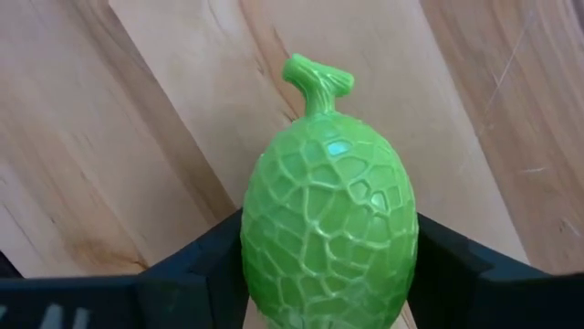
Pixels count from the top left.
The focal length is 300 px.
Euclidean distance the green netted melon at column 329, row 210 to the point at column 473, row 123 - 6.6 centimetres
sensor-to-point at column 200, row 212 distance - 11.0 centimetres
nearer item, the point at column 473, row 123 vs the green netted melon at column 329, row 210 - the green netted melon at column 329, row 210
the point at column 4, row 115 z-depth - 10.7 centimetres
